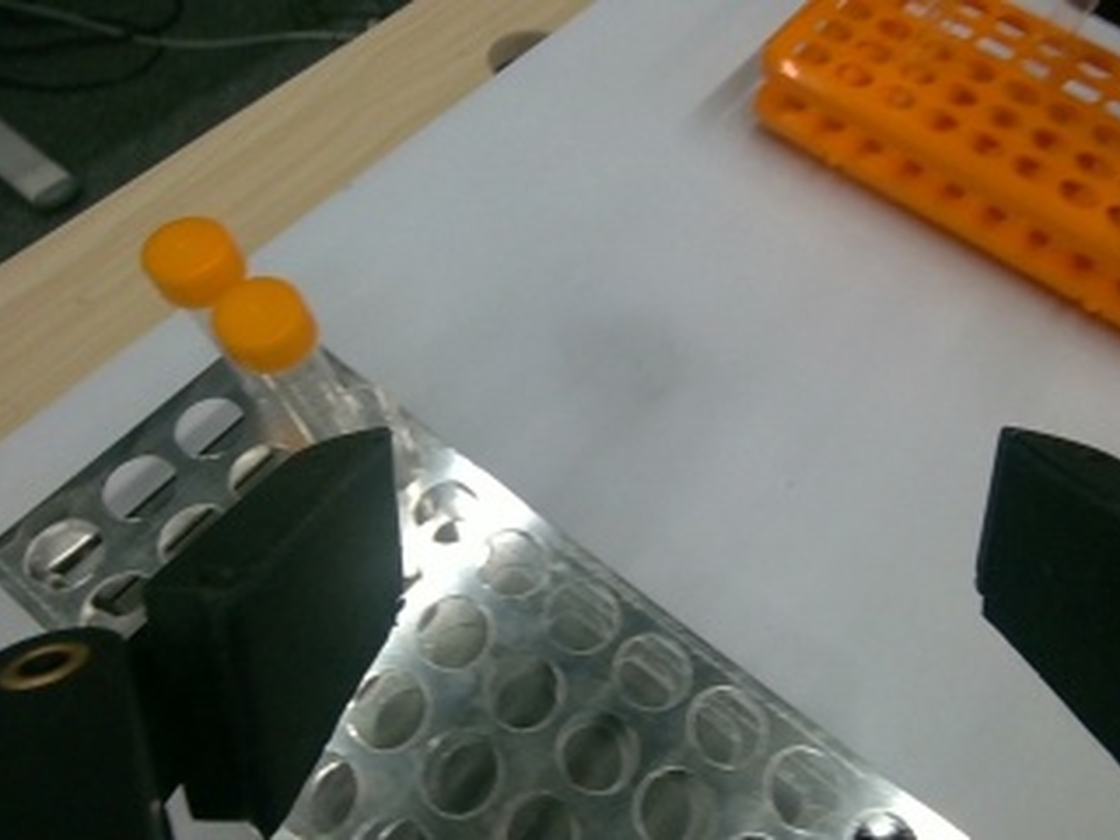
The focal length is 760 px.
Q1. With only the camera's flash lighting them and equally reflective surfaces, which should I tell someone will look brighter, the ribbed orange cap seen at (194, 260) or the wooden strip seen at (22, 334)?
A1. The ribbed orange cap

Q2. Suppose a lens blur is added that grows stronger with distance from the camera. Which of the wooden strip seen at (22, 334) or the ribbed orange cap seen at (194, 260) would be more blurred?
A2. The wooden strip

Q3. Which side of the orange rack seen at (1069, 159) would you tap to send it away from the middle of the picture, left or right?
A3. Left

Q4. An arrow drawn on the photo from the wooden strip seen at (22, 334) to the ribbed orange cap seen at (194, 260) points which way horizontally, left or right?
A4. Right

